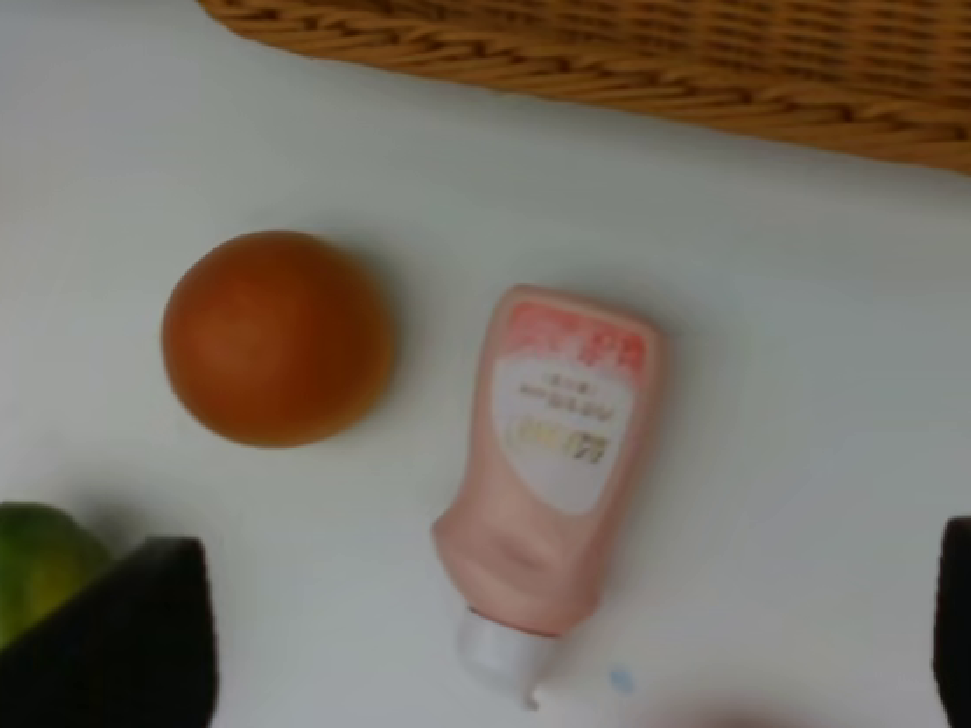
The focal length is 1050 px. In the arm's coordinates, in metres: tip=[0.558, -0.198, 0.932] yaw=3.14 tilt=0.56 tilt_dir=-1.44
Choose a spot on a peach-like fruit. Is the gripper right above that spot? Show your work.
Peach-like fruit: pixel (279, 336)
Going straight down, the gripper lands at: (606, 526)
Gap right in the image ~ -0.094 m
Gap up in the image ~ 0.056 m
Image right, in the arm's axes = (cos(yaw), sin(yaw)) = (cos(3.14), sin(3.14)) = (-1.000, 0.002)
Image up, in the arm's axes = (-sin(yaw), cos(yaw)) = (-0.002, -1.000)
Move = gap right * image right + gap up * image up = -0.094 * (-1.000, 0.002) + 0.056 * (-0.002, -1.000) = (0.094, -0.056) m
Target = tip + move = (0.558, -0.198) + (0.094, -0.056) = (0.652, -0.254) m
Length of the move = sqrt(0.094**2 + (-0.056)**2) = 0.109 m
Lined up (within 0.02 m)? 0.109 >= 0.02, so no
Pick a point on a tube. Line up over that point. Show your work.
Tube: pixel (557, 447)
Going straight down, the gripper lands at: (606, 526)
Gap right in the image ~ -0.014 m
Gap up in the image ~ 0.023 m
Image right, in the arm's axes = (cos(yaw), sin(yaw)) = (cos(3.14), sin(3.14)) = (-1.000, 0.002)
Image up, in the arm's axes = (-sin(yaw), cos(yaw)) = (-0.002, -1.000)
Move = gap right * image right + gap up * image up = -0.014 * (-1.000, 0.002) + 0.023 * (-0.002, -1.000) = (0.014, -0.023) m
Target = tip + move = (0.558, -0.198) + (0.014, -0.023) = (0.572, -0.221) m
Length of the move = sqrt(0.014**2 + (-0.023)**2) = 0.027 m
Already lined up (within 0.02 m)? 0.027 >= 0.02, so no
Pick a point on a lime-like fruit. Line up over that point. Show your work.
Lime-like fruit: pixel (21, 571)
Going straight down, the gripper lands at: (606, 526)
Gap right in the image ~ -0.166 m
Gap up in the image ~ -0.010 m
Image right, in the arm's axes = (cos(yaw), sin(yaw)) = (cos(3.14), sin(3.14)) = (-1.000, 0.002)
Image up, in the arm's axes = (-sin(yaw), cos(yaw)) = (-0.002, -1.000)
Move = gap right * image right + gap up * image up = -0.166 * (-1.000, 0.002) + (-0.010) * (-0.002, -1.000) = (0.166, 0.010) m
Target = tip + move = (0.558, -0.198) + (0.166, 0.010) = (0.724, -0.188) m
Length of the move = sqrt(0.166**2 + 0.010**2) = 0.166 m
Already lined up (within 0.02 m)? 0.166 >= 0.02, so no
